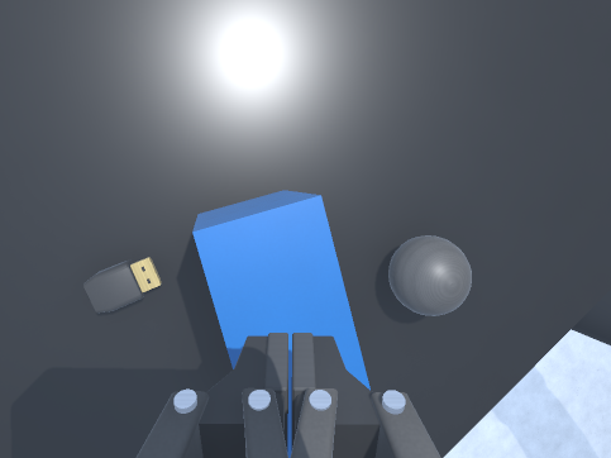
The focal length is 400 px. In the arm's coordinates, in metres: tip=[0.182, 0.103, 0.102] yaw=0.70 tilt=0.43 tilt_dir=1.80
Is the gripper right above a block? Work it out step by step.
Block: at (277, 276)
Where the gripper would land: (273, 327)
Gap right in the picture ≈ 0.001 m
Gap up in the picture ≈ 0.017 m
Picture right, in the arm's axes = (cos(yaw), sin(yaw)) = (cos(0.70), sin(0.70)) = (0.765, 0.644)
Picture up, in the arm's axes = (-sin(yaw), cos(yaw)) = (-0.644, 0.765)
Move = gap right × picture right + gap up × picture up = 0.001 × (0.765, 0.644) + 0.017 × (-0.644, 0.765) = (-0.010, 0.014) m
New position = tip + move = (0.182, 0.103) + (-0.010, 0.014) = (0.172, 0.117) m
Distance to move = √((-0.010)² + 0.014²) = 0.017 m
Lined up (within 0.02 m)? 0.017 < 0.02, so yes
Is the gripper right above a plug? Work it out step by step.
Plug: at (122, 285)
Where the gripper would land: (273, 327)
Gap right in the picture ≈ -0.060 m
Gap up in the picture ≈ 0.002 m
Picture right, in the arm's axes = (cos(yaw), sin(yaw)) = (cos(0.70), sin(0.70)) = (0.765, 0.644)
Picture up, in the arm's axes = (-sin(yaw), cos(yaw)) = (-0.644, 0.765)
Move = gap right × picture right + gap up × picture up = -0.060 × (0.765, 0.644) + 0.002 × (-0.644, 0.765) = (-0.047, -0.037) m
New position = tip + move = (0.182, 0.103) + (-0.047, -0.037) = (0.135, 0.066) m
Distance to move = √((-0.047)² + (-0.037)²) = 0.060 m
Lined up (within 0.02 m)? 0.060 ≥ 0.02, so no
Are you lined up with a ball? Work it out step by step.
Ball: at (430, 275)
Where the gripper would land: (273, 327)
Gap right in the picture ≈ 0.078 m
Gap up in the picture ≈ 0.007 m
Picture right, in the arm's axes = (cos(yaw), sin(yaw)) = (cos(0.70), sin(0.70)) = (0.765, 0.644)
Picture up, in the arm's axes = (-sin(yaw), cos(yaw)) = (-0.644, 0.765)
Move = gap right × picture right + gap up × picture up = 0.078 × (0.765, 0.644) + 0.007 × (-0.644, 0.765) = (0.055, 0.056) m
New position = tip + move = (0.182, 0.103) + (0.055, 0.056) = (0.237, 0.159) m
Distance to move = √(0.055² + 0.056²) = 0.078 m
Lined up (within 0.02 m)? 0.078 ≥ 0.02, so no
